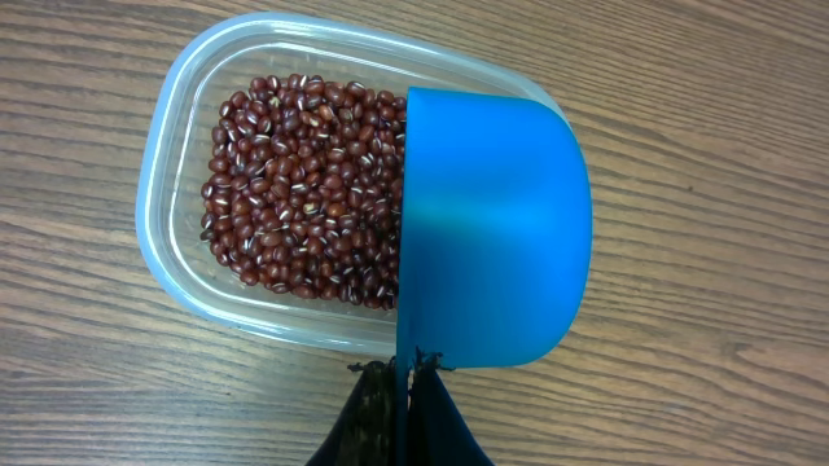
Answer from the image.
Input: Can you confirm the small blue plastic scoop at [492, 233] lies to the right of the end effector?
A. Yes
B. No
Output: A.
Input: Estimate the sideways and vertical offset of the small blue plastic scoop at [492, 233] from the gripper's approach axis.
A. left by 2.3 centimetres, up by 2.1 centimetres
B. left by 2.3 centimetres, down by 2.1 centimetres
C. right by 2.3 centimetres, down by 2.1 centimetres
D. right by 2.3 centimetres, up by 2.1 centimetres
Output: D.
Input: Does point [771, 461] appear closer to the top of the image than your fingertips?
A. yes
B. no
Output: B.
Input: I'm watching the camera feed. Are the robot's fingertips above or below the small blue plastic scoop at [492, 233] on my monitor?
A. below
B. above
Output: A.
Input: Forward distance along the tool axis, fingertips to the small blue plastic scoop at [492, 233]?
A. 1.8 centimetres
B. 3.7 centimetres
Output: B.
